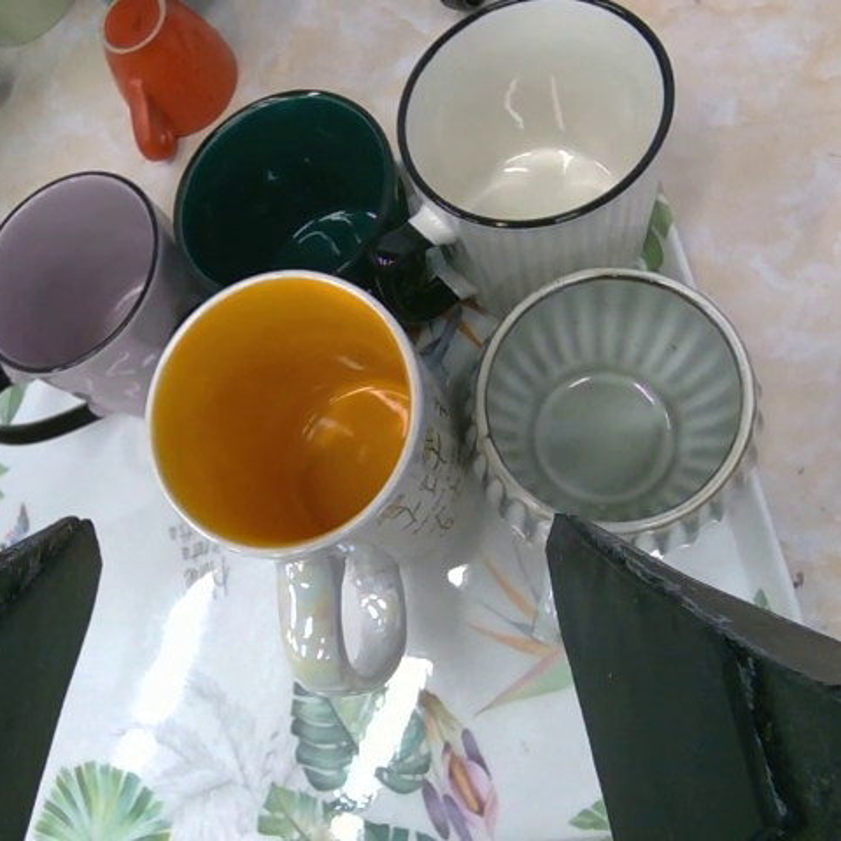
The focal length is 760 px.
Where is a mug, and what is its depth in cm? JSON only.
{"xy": [302, 437], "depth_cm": 33.5}
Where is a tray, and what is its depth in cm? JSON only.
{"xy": [200, 752], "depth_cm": 33.5}
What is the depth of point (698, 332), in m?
0.249
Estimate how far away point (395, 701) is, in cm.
31.5
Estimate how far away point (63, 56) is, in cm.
46.1
